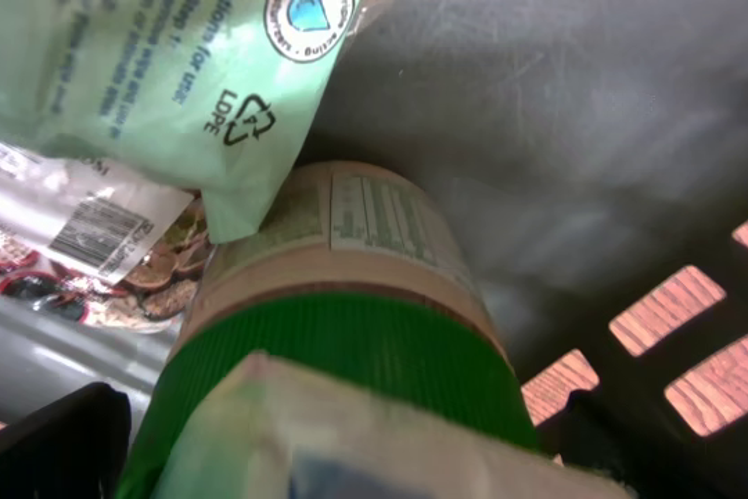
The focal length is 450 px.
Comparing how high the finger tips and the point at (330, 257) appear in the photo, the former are lower.
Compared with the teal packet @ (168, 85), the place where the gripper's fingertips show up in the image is lower.
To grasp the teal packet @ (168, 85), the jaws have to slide left.
